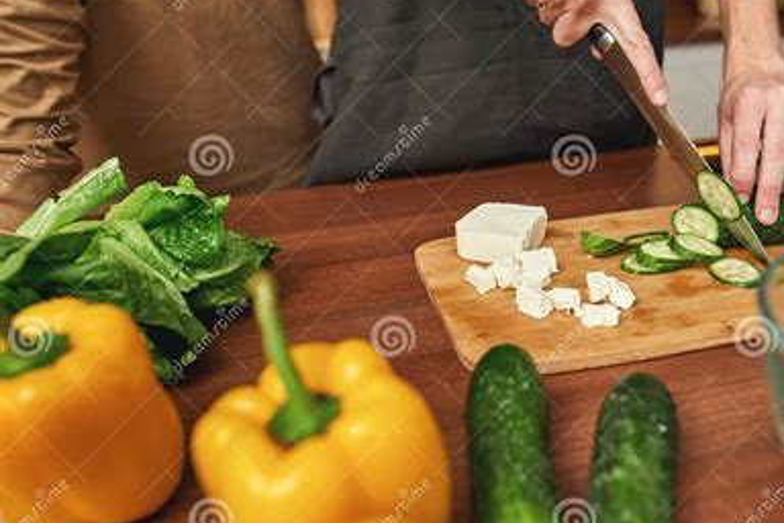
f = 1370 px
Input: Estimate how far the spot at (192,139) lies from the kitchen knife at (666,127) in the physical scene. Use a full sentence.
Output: The vector from the kitchen knife at (666,127) to the spot at (192,139) has a length of 49.8 centimeters.
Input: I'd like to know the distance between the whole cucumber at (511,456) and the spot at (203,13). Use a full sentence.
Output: The distance from the whole cucumber at (511,456) to the spot at (203,13) is 70.4 centimeters.
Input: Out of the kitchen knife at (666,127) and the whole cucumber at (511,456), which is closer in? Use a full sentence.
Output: Measured from the camera, the closer of the kitchen knife at (666,127) and the whole cucumber at (511,456) is the whole cucumber.
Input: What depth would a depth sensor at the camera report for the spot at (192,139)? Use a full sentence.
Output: Looking through the camera, the spot at (192,139) is about 128.3 centimeters away.
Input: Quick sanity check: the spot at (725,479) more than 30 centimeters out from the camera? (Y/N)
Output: Y.
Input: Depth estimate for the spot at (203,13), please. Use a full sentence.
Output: The picture puts the spot at (203,13) at a depth of 123.5 centimeters.
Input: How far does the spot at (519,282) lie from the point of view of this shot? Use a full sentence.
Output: From the viewpoint of this photo, the spot at (519,282) is 91.0 centimeters away.
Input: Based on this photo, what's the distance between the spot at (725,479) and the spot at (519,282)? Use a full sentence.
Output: Taking depth into account, the spot at (725,479) and the spot at (519,282) are 24.5 centimeters apart.
